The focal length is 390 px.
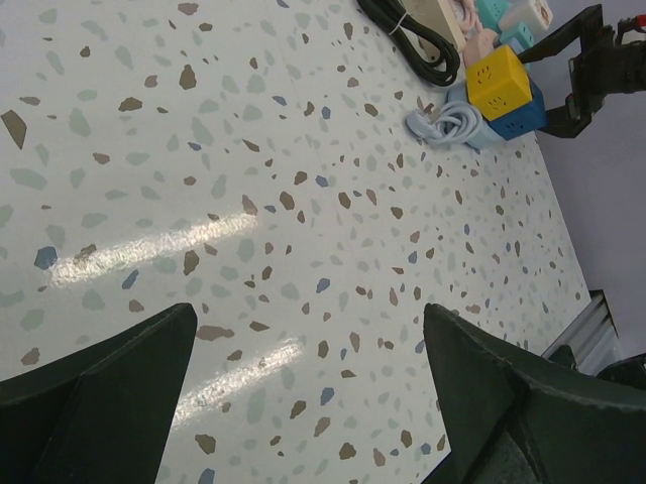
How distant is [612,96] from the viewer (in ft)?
2.09

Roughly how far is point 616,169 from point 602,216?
8.4 cm

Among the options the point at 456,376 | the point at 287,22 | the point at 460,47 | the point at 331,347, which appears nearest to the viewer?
the point at 456,376

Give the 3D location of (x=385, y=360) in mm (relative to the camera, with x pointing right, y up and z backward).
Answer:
(58, -121, -412)

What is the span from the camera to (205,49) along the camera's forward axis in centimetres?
35.7

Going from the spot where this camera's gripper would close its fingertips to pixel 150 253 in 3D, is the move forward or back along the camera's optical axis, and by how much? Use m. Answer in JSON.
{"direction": "forward", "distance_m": 0.151}

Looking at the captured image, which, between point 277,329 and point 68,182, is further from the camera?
point 277,329

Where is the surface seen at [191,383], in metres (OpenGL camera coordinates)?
(-0.105, -0.106, -0.298)

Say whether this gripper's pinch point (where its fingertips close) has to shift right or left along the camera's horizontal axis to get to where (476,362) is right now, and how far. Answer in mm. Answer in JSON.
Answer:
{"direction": "right", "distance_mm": 44}

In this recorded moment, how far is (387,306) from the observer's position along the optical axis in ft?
1.41

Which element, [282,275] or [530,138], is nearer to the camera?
[282,275]

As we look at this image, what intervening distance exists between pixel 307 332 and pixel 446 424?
0.25 meters

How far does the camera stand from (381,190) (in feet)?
1.50

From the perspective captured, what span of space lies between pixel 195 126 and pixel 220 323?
6.66 inches

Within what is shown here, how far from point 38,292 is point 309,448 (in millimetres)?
244

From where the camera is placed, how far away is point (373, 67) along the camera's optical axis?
0.49 m

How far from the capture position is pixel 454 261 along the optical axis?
0.51 meters

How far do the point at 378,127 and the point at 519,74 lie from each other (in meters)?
0.20

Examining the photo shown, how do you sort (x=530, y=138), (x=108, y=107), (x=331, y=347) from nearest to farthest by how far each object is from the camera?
(x=108, y=107) < (x=331, y=347) < (x=530, y=138)

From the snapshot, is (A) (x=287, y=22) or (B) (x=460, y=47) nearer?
(A) (x=287, y=22)

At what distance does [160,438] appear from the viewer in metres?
0.12

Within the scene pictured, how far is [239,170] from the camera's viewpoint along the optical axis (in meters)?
0.35

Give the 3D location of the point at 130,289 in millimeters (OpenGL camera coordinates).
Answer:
(-145, -33, -286)

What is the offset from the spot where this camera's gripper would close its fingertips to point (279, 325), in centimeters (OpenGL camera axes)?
(-3.7, -4.7, -20.2)

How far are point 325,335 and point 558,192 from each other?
1.943ft

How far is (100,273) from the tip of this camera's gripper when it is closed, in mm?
200

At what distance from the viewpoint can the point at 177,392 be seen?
0.423 feet
